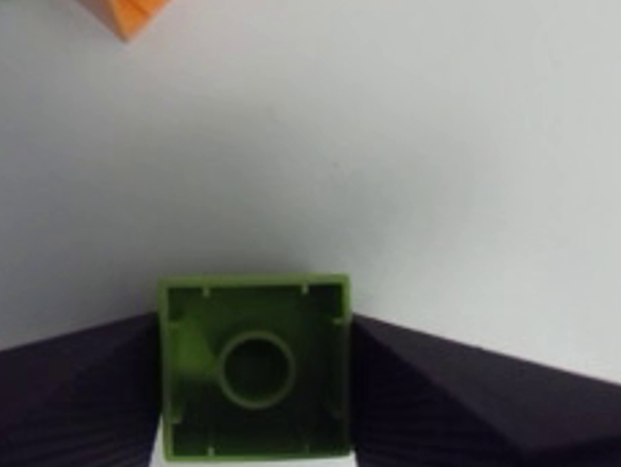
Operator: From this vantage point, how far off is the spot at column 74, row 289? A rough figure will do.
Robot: 12 cm
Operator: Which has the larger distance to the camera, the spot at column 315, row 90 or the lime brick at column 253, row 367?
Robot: The spot at column 315, row 90
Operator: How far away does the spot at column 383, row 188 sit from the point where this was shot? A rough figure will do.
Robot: 13 cm
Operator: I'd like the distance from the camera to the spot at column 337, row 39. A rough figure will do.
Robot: 13 cm
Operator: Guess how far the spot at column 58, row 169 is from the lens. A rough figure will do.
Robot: 12 cm
